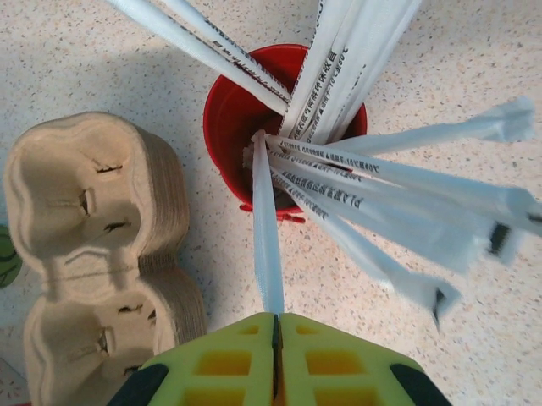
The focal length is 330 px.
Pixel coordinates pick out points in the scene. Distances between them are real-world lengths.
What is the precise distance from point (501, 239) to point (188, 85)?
29.5cm

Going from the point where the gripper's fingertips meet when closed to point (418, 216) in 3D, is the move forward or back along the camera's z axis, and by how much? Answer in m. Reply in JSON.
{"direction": "forward", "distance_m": 0.024}

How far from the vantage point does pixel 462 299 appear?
0.279 meters

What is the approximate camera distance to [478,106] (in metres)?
0.288

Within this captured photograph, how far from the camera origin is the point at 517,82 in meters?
0.286

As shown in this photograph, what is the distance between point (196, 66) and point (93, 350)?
0.854 ft

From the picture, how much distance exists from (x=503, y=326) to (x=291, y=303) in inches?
7.02

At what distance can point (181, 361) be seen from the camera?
0.210 feet

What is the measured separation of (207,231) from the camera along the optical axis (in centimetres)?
30.8

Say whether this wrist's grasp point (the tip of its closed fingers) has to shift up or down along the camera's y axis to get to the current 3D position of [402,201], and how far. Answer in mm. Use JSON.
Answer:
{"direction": "up", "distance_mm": 36}

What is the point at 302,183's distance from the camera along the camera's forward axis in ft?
0.623

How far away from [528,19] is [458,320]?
0.885ft

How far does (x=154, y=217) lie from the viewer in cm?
21.1

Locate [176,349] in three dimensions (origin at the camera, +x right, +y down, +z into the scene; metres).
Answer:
(-0.020, 0.030, 0.069)

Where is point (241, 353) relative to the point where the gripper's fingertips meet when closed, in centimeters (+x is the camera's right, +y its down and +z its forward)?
(-0.8, -0.4, -2.4)

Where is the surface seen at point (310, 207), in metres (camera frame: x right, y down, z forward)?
(0.019, 0.001, 0.165)

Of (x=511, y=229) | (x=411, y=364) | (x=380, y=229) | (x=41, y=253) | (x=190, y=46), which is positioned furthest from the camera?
(x=41, y=253)

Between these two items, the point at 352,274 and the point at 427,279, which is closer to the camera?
the point at 427,279

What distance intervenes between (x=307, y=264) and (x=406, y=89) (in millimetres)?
180

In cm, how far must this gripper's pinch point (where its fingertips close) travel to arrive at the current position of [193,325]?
15.8

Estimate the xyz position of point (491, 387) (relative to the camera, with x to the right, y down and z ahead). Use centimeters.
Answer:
(18.3, 15.1, 27.3)

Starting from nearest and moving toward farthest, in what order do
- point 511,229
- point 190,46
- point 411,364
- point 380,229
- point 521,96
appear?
point 411,364 < point 511,229 < point 380,229 < point 190,46 < point 521,96

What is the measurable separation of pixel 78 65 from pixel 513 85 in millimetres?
412

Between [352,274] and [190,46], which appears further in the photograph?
[352,274]

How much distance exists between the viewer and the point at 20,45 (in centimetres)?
34.2

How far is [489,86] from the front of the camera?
0.945ft

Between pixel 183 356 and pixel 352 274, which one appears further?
pixel 352 274
